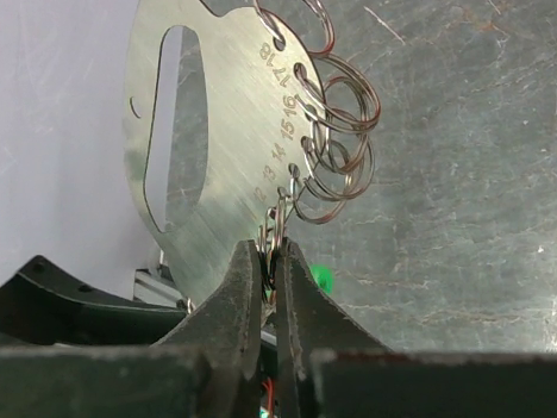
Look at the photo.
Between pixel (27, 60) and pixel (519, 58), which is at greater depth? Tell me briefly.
Probably pixel (27, 60).
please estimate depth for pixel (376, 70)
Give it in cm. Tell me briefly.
Depth: 49.2 cm.
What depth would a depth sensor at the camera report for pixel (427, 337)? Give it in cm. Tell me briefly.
Depth: 44.5 cm.
